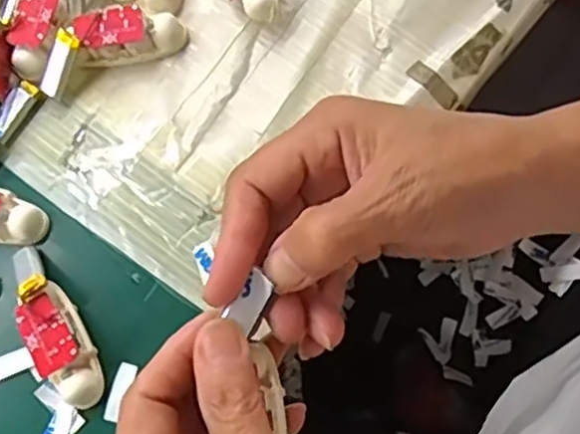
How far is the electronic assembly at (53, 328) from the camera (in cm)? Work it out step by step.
Edges: (14, 254), (90, 409)
True size ≈ 8.1 cm
Size in pixels = sqrt((90 - 14)^2 + (409 - 254)^2) = 173 px
Focal length ≈ 700 px
Depth = focal length * true size / size in pixels = 700 * 8.1 / 173 = 32.8 cm
